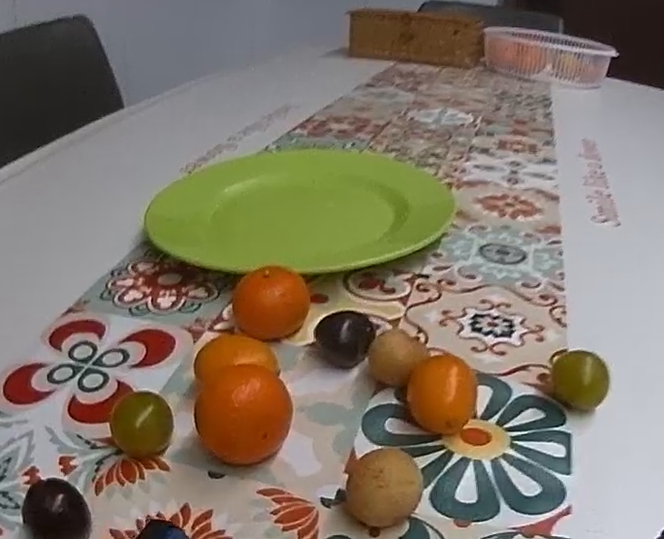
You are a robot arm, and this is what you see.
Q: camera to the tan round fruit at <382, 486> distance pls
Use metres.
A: Roughly 0.195 metres
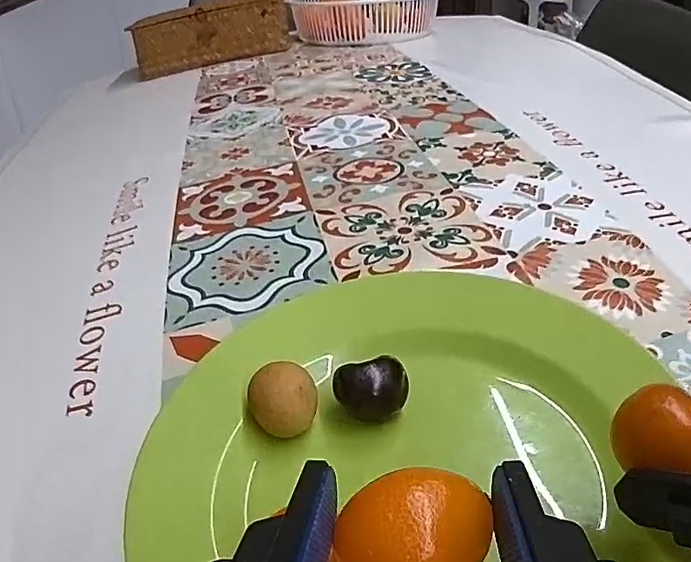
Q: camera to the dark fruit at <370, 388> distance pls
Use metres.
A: Roughly 0.199 metres
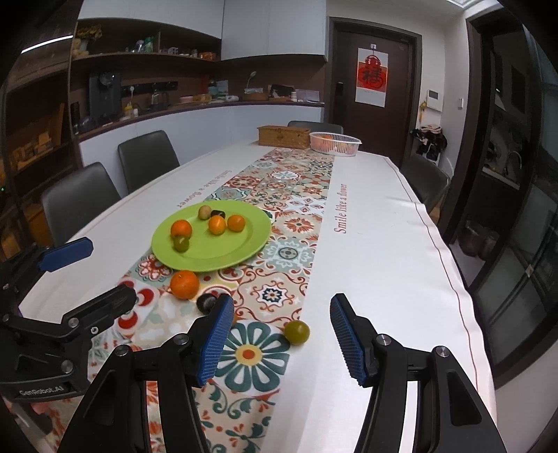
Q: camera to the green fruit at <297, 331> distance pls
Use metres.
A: Roughly 0.212 metres
